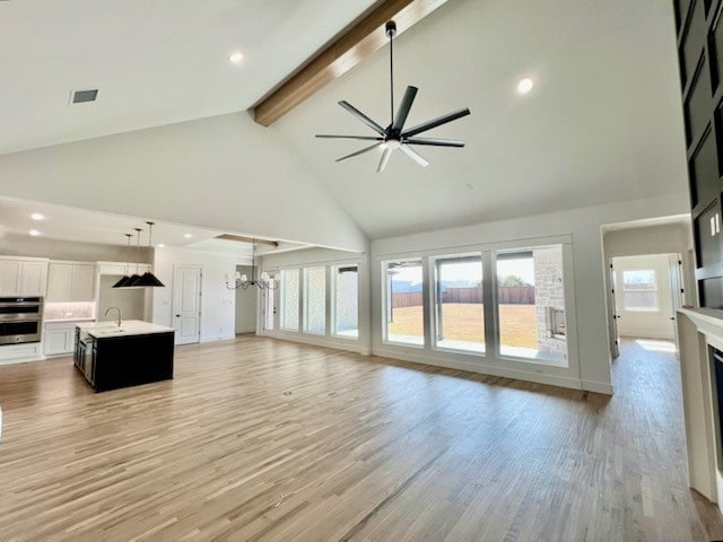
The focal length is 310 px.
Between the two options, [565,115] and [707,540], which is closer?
[707,540]

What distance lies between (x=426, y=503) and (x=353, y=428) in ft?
4.45

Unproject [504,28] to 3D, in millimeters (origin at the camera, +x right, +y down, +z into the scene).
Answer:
(1495, -2536, 3193)

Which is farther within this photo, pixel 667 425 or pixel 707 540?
pixel 667 425

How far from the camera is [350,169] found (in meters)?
5.70

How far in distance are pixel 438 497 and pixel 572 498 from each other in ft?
3.23

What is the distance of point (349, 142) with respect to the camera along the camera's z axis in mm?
5031

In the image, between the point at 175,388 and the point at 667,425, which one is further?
the point at 175,388

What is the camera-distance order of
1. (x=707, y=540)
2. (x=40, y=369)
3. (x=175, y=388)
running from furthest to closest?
(x=40, y=369), (x=175, y=388), (x=707, y=540)

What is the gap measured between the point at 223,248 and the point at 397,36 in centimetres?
828

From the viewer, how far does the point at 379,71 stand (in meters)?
4.02

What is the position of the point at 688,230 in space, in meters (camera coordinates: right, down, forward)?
(6.15, -0.75, 5.73)

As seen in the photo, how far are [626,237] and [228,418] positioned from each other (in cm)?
814

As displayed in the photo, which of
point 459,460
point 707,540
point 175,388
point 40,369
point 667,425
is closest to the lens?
point 707,540

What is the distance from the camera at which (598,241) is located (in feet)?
15.6

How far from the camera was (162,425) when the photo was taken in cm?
358

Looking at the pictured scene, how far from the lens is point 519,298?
5.68m

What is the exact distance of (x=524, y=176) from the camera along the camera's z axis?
184 inches

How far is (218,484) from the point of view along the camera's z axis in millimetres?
2461

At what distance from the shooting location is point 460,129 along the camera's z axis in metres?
4.26

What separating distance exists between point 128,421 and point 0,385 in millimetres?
3448

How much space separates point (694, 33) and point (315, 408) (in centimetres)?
492

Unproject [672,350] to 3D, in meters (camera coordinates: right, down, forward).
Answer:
(7.39, 1.89, 7.24)
